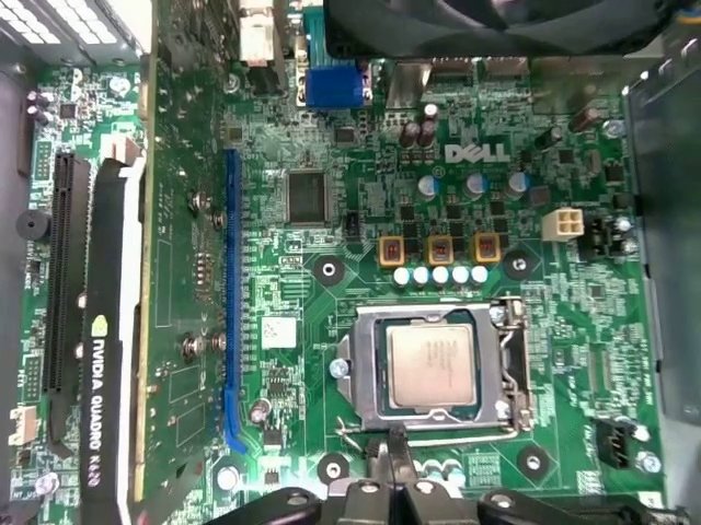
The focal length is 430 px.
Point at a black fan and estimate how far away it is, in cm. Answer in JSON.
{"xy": [364, 27], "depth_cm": 11.4}
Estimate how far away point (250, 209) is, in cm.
17.1
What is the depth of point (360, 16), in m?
0.111
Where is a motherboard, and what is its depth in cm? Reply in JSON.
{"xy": [366, 268], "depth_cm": 17.0}
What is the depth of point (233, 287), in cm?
15.9
